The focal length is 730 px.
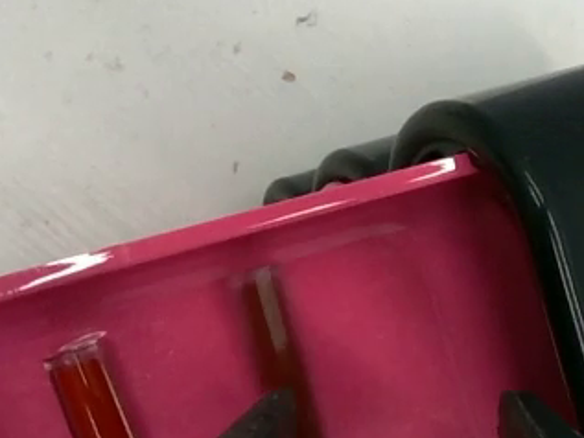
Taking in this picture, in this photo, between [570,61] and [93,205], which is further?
[570,61]

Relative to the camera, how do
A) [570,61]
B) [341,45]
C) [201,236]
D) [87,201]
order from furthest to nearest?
[570,61], [341,45], [87,201], [201,236]

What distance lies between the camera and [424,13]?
0.349 metres

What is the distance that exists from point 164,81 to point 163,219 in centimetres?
5.5

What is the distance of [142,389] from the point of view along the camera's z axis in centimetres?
17.6

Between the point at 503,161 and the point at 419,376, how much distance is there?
0.064m

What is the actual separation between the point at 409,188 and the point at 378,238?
0.025 m

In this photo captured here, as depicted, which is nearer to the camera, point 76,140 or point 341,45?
point 76,140

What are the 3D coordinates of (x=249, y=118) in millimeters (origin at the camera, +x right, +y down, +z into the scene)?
(-17, -41, 316)

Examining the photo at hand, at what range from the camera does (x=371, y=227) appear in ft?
0.593

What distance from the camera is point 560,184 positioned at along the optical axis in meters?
0.144

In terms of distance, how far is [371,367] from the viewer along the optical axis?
0.183 m

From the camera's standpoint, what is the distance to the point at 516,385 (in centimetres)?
17.8

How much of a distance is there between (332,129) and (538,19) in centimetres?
13.4

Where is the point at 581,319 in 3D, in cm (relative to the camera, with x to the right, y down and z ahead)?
(5.9, 2.0, 14.2)

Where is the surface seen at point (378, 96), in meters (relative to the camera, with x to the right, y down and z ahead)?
(0.040, -0.056, 0.336)

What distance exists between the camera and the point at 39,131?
288 millimetres

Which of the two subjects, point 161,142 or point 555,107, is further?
point 161,142

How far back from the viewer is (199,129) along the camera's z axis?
308 mm

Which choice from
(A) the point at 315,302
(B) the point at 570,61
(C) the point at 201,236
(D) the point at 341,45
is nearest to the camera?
(C) the point at 201,236

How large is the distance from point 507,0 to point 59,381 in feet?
0.960

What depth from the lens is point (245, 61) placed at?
1.041 ft

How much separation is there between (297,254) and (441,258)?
0.118ft
